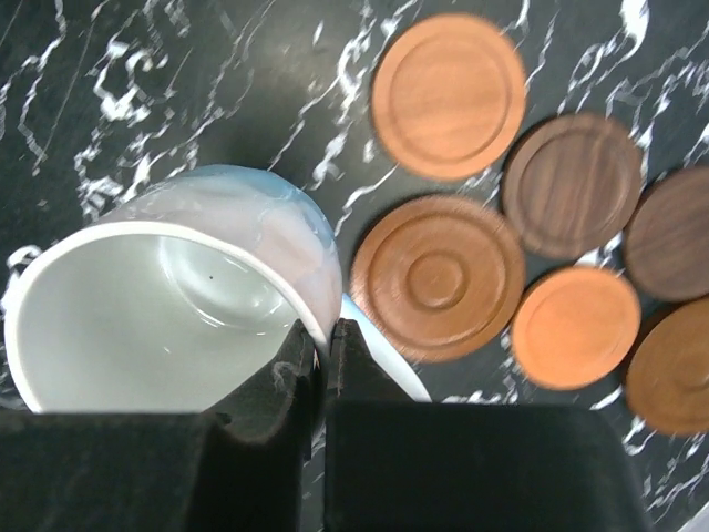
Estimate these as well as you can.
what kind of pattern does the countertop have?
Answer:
white marble-like veins on dark
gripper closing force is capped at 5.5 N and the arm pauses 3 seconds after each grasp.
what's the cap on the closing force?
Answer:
5.5 N
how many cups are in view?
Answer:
there's just one cup.
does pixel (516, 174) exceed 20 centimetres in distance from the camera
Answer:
yes
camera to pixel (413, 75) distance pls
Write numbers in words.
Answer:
twenty-seven centimetres
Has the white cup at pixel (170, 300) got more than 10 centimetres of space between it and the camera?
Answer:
yes
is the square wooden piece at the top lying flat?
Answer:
the wooden piece at the top is actually round, not square, and it does lie flat.
